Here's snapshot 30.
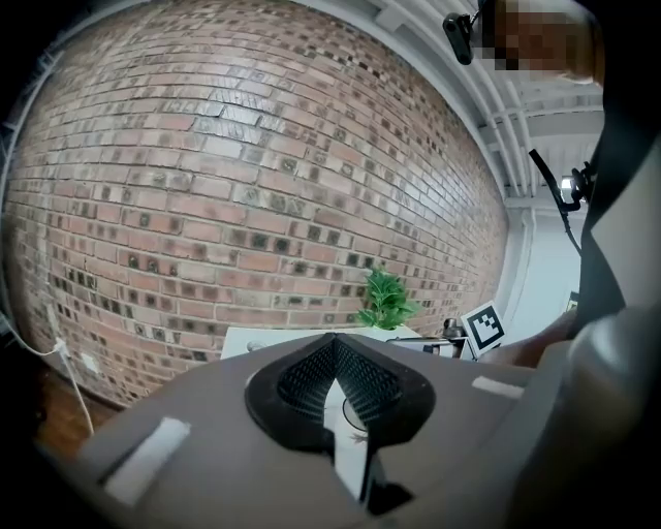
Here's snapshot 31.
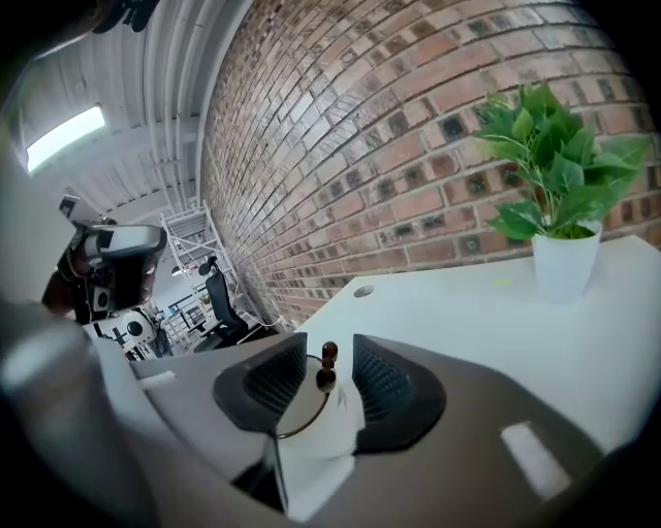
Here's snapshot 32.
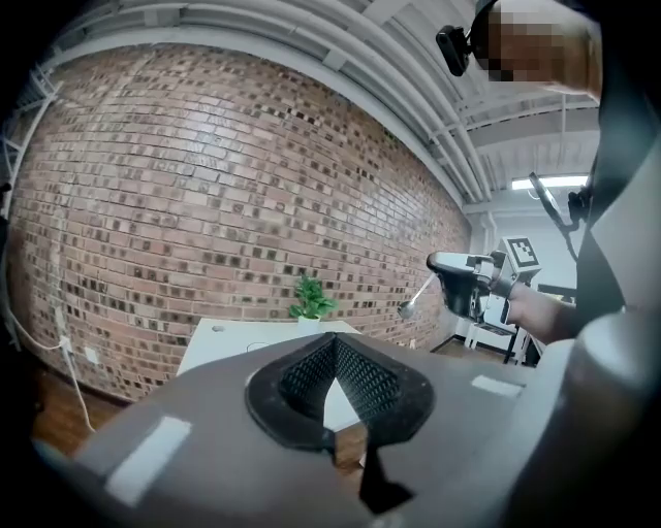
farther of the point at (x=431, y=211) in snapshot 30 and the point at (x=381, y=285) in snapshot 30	The point at (x=431, y=211) in snapshot 30
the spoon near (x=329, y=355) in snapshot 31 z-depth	10.6 centimetres
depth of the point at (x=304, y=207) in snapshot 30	46.9 centimetres
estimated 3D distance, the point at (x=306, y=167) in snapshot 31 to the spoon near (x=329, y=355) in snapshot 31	53.6 centimetres
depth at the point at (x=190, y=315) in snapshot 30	37.5 centimetres
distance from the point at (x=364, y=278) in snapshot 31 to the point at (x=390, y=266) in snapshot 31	9.6 centimetres
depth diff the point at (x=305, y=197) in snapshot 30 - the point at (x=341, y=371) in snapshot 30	36.9 centimetres
